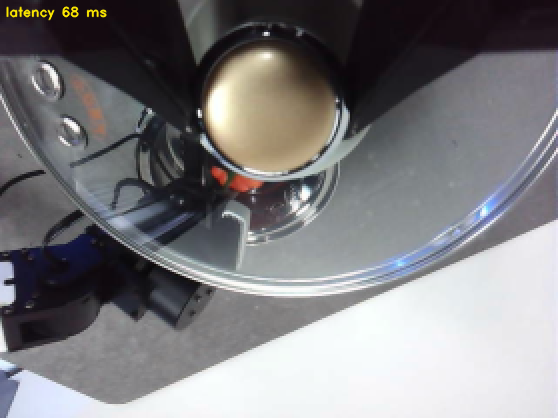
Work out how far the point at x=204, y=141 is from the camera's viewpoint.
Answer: around 0.121 m
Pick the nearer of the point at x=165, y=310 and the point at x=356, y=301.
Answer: the point at x=165, y=310
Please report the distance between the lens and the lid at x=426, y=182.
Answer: around 0.188 m
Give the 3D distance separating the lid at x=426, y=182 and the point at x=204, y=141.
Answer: around 0.115 m
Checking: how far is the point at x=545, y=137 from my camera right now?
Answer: around 0.165 m
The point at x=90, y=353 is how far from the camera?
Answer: around 0.965 m
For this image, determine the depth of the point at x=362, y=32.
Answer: around 0.110 m
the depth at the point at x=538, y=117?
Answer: around 0.164 m
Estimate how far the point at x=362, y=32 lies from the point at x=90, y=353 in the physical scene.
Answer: around 1.053 m
